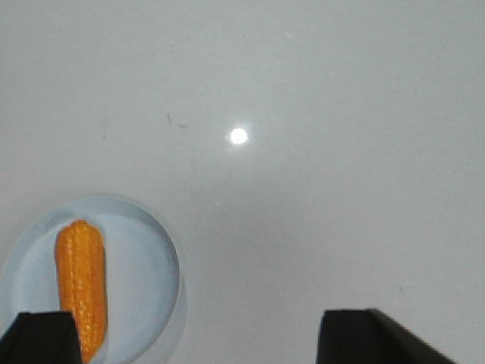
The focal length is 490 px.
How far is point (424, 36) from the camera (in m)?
0.55
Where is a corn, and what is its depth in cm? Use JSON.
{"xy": [79, 252], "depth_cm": 46.8}
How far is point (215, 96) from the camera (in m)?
0.56
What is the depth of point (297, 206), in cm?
49.8
